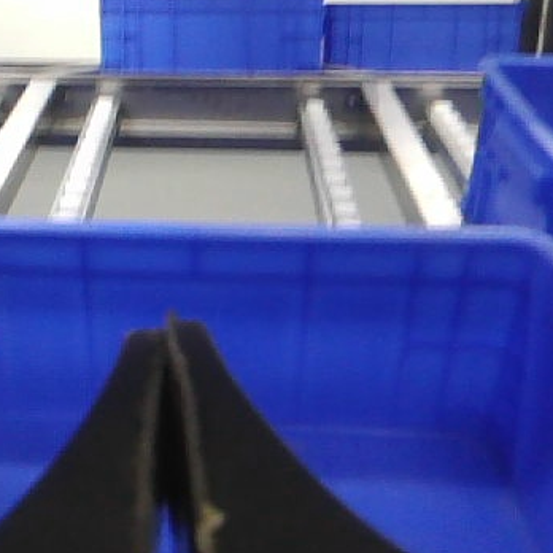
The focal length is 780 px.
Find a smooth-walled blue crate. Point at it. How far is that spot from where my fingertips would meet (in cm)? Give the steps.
Where the fingertips would meet: pixel (166, 383), depth ≈ 11.7 cm
Smooth-walled blue crate: pixel (216, 34), depth ≈ 139.3 cm
Ahead = object depth − fingertip depth = 139.3 − 11.7 = 127.6 cm
Right of the fingertips ≈ 9.8 cm
Down from the fingertips ≈ -28.0 cm
Straight-line distance = √(ahead² + right² + down²) = √(127.6² + 9.8² + (-28.0)²) = 131.0 cm
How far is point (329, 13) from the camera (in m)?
1.595
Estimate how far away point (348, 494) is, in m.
0.480
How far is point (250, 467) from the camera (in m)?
0.077
